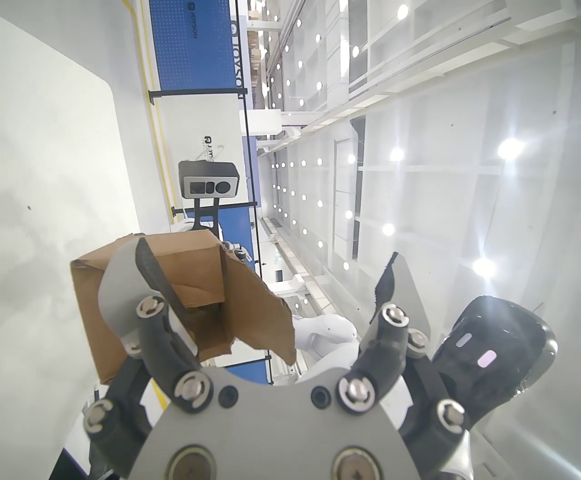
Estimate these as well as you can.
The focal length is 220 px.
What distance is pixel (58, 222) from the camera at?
Depth: 0.34 m.
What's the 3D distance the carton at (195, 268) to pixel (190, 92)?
I get 3.20 m.
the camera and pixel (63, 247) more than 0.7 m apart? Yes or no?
No.
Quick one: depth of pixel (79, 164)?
Around 0.40 m.
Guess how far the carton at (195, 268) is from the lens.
Around 0.14 m.
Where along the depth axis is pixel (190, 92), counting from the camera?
Maybe 2.55 m.
